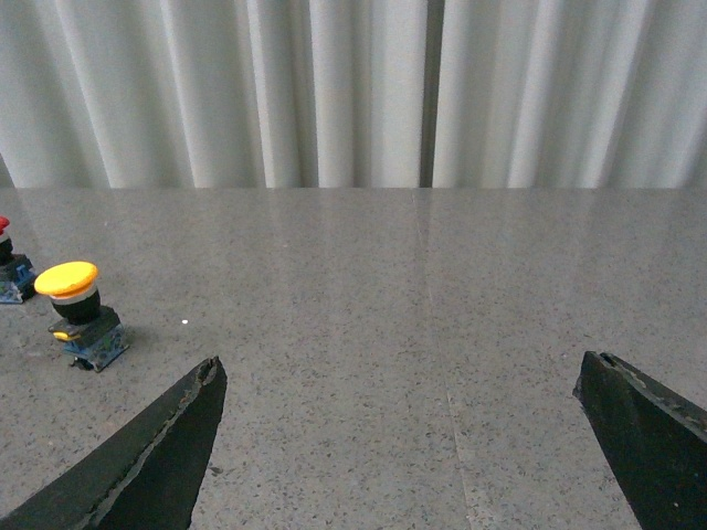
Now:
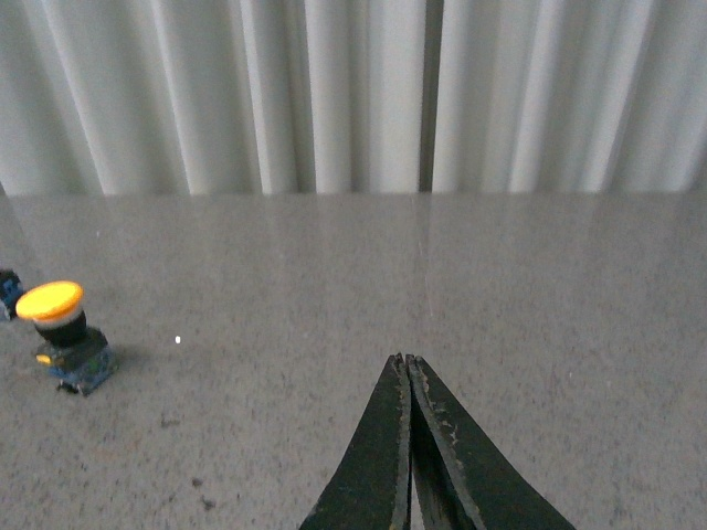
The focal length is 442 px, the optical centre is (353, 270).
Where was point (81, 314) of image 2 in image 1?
[95, 292]
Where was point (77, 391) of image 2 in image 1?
[92, 367]
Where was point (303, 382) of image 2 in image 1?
[306, 361]
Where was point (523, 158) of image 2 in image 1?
[521, 154]
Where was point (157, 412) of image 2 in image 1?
[166, 387]
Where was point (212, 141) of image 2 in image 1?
[217, 136]
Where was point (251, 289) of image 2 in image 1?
[255, 276]
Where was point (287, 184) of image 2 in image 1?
[290, 179]
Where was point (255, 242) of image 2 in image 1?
[259, 233]
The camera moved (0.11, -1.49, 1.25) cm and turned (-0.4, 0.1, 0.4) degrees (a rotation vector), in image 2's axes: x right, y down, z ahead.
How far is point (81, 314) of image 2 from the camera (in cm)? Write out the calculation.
In image 1: (95, 292)
Lens distortion: small
With the camera's turn undone = (95, 292) rotated by (0.4, -0.1, -0.4) degrees = (94, 291)
Shift in y = 291 − 314 = -23 px
Pixels from centre = 291 − 270 = 21 px
Depth = (focal length × move down − pixels from centre × move ahead) ÷ shift = (442 × (-1.49) − 21 × 1.25) ÷ (-23) = (-658.58 − 26.25) ÷ (-23) = -684.83 ÷ (-23) = 29.8 cm
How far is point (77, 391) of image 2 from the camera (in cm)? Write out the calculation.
In image 1: (92, 367)
Lens distortion: small
With the camera's turn undone = (92, 367) rotated by (0.4, -0.1, -0.4) degrees = (92, 366)
Shift in y = 366 − 391 = -25 px
Pixels from centre = 366 − 270 = 96 px
Depth = (focal length × move down − pixels from centre × move ahead) ÷ shift = (442 × (-1.49) − 96 × 1.25) ÷ (-25) = (-658.58 − 120) ÷ (-25) = -778.58 ÷ (-25) = 31.1 cm
